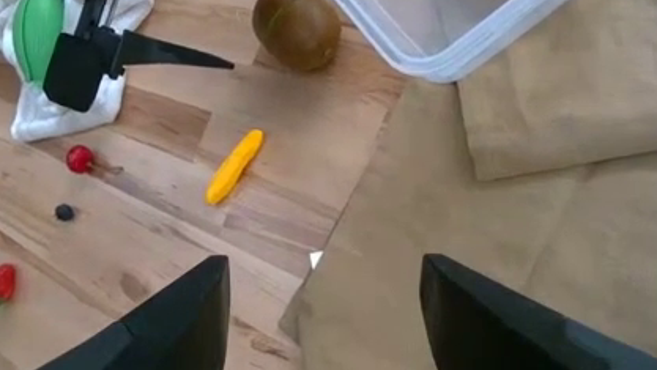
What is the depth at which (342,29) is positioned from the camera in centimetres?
37.4

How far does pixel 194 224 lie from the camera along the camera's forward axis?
0.387 metres

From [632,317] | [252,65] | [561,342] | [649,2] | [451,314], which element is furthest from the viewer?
[252,65]

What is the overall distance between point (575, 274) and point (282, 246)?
17.9cm

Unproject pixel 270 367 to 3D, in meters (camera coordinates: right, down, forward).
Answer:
(-0.040, 0.123, 0.342)

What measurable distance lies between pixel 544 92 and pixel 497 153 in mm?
45

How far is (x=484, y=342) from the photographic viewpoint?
0.266ft

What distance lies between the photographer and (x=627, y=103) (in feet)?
0.960

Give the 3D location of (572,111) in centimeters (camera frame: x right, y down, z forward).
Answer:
(13.7, -4.2, 30.1)

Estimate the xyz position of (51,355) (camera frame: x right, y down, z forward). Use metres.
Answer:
(-0.238, 0.146, 0.416)

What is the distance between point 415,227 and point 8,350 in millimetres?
382

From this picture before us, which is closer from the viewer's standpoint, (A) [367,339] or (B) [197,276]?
(B) [197,276]

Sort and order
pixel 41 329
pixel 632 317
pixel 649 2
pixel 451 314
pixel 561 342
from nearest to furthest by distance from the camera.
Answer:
pixel 561 342 < pixel 451 314 < pixel 632 317 < pixel 649 2 < pixel 41 329

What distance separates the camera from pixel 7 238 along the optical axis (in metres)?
0.467

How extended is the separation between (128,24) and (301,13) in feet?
0.638

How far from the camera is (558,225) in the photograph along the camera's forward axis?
0.294m

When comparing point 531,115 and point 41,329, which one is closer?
point 531,115

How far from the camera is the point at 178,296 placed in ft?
0.267

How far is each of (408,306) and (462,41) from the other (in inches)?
6.09

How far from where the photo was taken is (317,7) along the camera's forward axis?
34.0 cm

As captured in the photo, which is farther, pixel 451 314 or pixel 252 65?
pixel 252 65

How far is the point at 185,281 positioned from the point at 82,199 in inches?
15.70

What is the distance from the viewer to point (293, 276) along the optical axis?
34.9 centimetres
